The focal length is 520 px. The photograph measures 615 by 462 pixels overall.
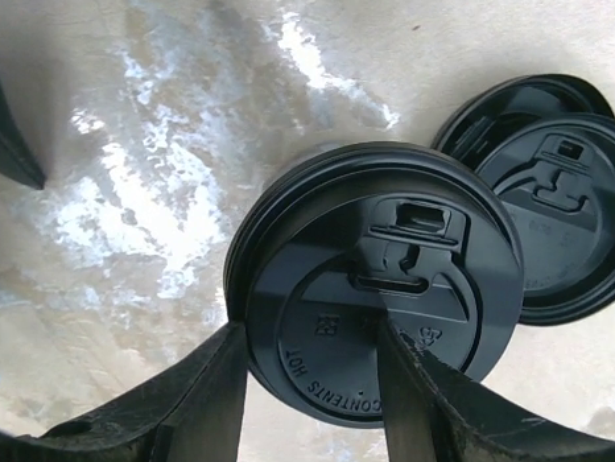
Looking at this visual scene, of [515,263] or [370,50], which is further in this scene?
[370,50]

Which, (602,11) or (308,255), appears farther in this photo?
(602,11)

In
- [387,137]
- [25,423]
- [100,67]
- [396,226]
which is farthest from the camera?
[25,423]

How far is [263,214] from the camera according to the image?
14.4 cm

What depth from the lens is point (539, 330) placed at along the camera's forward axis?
0.911ft

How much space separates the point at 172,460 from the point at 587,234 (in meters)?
0.220

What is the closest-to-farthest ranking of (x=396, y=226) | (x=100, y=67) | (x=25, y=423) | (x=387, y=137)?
1. (x=396, y=226)
2. (x=100, y=67)
3. (x=387, y=137)
4. (x=25, y=423)

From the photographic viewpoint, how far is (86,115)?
0.708ft

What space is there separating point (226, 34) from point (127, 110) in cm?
5.1

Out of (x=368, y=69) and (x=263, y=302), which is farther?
(x=368, y=69)

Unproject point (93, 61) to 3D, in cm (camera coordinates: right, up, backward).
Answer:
(-8.5, 6.7, -20.9)

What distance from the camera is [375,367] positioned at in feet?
0.503

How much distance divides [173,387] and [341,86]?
0.163m

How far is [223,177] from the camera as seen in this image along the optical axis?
231mm

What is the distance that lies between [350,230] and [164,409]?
0.070m

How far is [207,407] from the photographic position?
0.303ft

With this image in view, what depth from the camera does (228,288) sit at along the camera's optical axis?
0.151 m

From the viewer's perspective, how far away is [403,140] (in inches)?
9.21

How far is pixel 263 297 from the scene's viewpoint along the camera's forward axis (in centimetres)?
14.1

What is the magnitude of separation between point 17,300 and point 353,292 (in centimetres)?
17.7

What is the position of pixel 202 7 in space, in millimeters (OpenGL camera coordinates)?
(-41, 86, -207)

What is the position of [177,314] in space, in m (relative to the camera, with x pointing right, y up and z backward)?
(-0.063, -0.041, -0.251)
